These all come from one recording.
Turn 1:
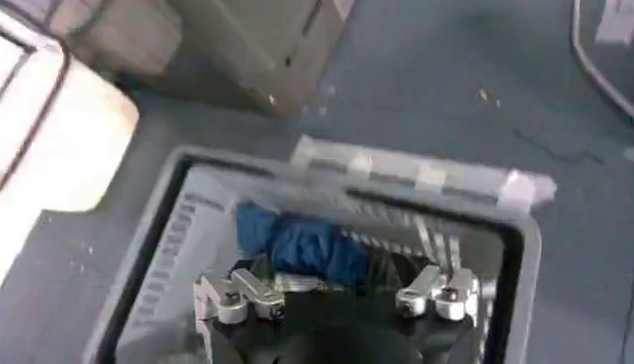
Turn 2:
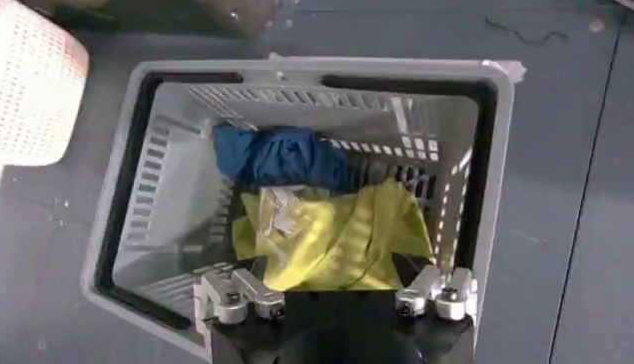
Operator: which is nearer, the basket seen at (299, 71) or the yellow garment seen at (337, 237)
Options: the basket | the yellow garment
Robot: the basket
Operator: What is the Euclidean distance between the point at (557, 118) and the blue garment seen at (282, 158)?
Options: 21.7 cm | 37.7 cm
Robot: 37.7 cm
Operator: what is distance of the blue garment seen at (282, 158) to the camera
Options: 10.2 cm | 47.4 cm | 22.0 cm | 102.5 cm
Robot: 47.4 cm
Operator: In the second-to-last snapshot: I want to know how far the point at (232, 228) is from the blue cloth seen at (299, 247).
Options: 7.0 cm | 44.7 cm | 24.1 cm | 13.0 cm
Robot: 13.0 cm
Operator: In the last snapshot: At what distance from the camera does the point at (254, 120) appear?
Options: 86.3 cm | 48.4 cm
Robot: 48.4 cm
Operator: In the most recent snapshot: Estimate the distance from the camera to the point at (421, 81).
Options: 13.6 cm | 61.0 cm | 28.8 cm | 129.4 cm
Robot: 28.8 cm
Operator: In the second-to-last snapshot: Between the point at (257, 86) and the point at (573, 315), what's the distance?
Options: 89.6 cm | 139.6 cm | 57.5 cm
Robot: 57.5 cm
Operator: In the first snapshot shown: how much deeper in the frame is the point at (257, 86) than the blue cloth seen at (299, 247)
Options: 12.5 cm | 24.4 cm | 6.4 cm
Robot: 12.5 cm
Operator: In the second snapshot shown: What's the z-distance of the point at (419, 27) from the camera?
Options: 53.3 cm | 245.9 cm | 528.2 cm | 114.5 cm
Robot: 53.3 cm
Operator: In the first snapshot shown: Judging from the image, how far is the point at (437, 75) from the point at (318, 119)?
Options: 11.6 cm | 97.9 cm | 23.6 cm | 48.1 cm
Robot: 23.6 cm
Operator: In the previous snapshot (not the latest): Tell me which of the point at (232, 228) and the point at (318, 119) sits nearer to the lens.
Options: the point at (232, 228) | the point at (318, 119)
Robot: the point at (232, 228)
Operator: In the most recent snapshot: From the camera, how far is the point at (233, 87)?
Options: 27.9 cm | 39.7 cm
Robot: 39.7 cm
